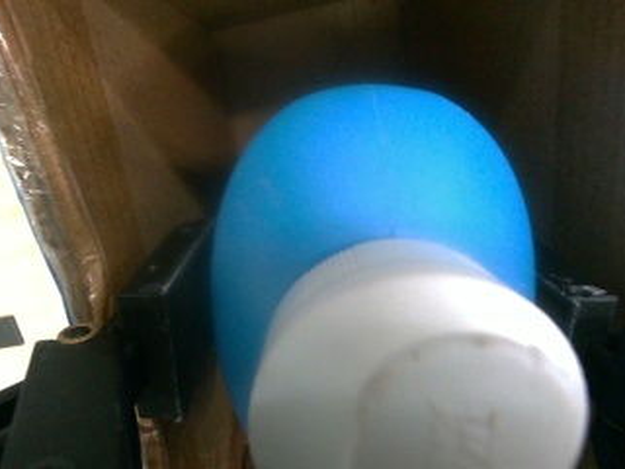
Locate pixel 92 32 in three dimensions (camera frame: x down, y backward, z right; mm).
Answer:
(-39, -80, -42)

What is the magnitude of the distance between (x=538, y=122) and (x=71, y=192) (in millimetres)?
98

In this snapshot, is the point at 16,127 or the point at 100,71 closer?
the point at 16,127

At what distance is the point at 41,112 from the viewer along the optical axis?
0.200 ft

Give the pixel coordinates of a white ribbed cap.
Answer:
(420, 360)

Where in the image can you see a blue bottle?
(372, 213)

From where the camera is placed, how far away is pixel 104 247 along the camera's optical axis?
2.67 inches

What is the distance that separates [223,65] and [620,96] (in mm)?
173

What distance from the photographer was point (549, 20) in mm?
90

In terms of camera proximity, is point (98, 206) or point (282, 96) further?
point (282, 96)

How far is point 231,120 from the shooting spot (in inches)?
8.23

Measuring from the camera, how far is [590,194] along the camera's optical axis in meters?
0.084

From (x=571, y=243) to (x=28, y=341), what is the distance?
31.3 cm

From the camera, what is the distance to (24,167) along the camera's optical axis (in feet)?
0.200

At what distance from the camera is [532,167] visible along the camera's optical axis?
0.344 ft

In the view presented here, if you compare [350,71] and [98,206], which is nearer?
[98,206]

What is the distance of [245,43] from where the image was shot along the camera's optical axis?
204 mm

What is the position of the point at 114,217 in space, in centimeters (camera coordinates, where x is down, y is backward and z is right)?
(-0.3, -7.2, -3.4)

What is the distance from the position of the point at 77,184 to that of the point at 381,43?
175mm
